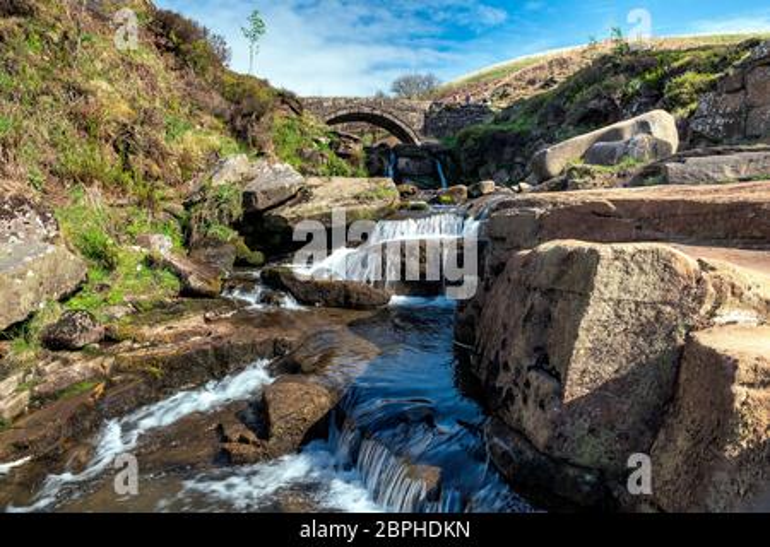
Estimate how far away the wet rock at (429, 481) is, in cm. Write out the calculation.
Edge pixels: (426, 464), (426, 496)
True size ≈ 26.7 cm
Apparent size = 496 − 464 = 32 px
Focal length ≈ 540 px
Distance = focal length × true size / apparent size = 540 × 26.7 / 32 = 450.6 cm
